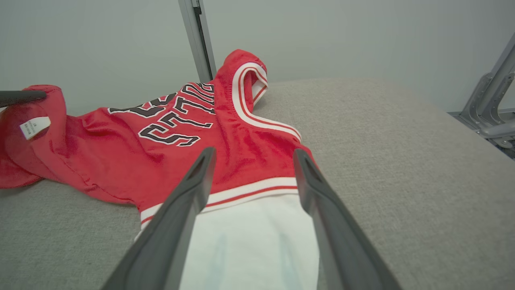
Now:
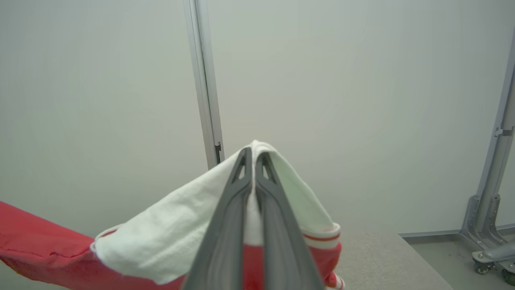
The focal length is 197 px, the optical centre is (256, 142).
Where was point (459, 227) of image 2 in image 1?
[460, 109]
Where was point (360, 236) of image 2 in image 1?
[371, 87]
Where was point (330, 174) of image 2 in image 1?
[335, 44]
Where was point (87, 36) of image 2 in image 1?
out of view
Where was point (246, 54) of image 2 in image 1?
out of view
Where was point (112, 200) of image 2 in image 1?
[85, 89]
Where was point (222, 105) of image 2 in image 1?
out of view
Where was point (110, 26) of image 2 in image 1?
out of view
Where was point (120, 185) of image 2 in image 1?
[88, 70]
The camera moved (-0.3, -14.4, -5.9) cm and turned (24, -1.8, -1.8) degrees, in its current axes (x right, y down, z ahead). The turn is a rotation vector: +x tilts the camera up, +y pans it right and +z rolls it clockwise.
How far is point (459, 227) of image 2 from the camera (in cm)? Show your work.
In image 1: (460, 109)
Lens distortion: too large to triangulate
Estimated depth ≈ 76.1 cm
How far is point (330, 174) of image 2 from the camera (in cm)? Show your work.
In image 1: (335, 44)
Lens distortion: small
Without the rotation = (335, 44) rotated by (-24, 1.8, 1.8) degrees = (335, 135)
Shift in y = 135 − 174 = -39 px
Pixels from centre = 135 − 142 = -7 px
Depth = (focal length × move down − pixels from centre × move ahead) / shift = (197 × (-14.4) − (-7) × (-5.9)) / (-39) = (-2836.8 − 41.3) / (-39) = -2878.1 / (-39) = 73.8 cm
